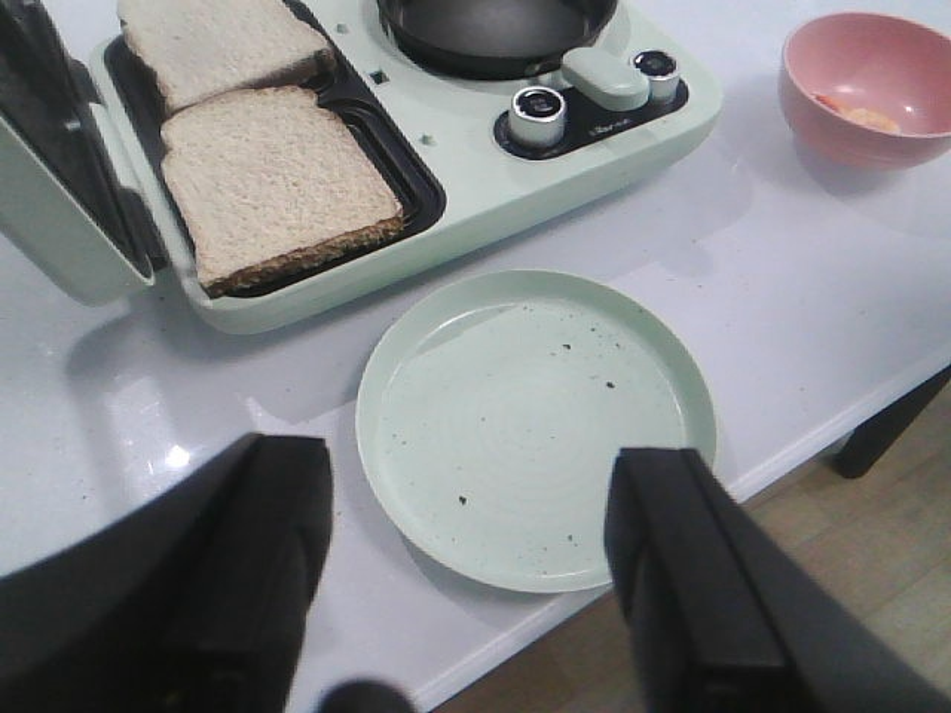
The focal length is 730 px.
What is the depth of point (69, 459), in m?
0.379
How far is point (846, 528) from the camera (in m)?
1.187
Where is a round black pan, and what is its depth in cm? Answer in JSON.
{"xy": [464, 37], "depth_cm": 50.4}
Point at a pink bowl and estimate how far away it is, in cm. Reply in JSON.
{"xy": [880, 63], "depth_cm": 53.2}
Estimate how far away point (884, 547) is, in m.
1.168
